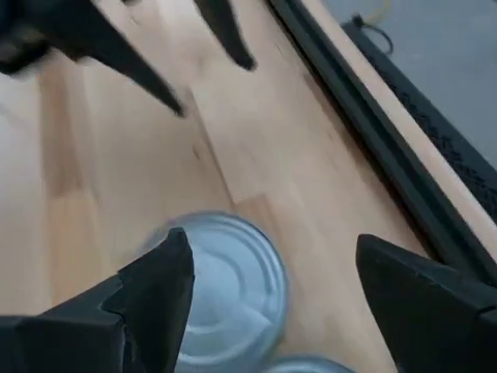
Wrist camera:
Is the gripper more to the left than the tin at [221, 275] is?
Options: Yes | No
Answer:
No
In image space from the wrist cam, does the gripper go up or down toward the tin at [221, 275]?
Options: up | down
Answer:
down
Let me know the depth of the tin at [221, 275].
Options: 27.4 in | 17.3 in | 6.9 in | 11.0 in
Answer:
6.9 in
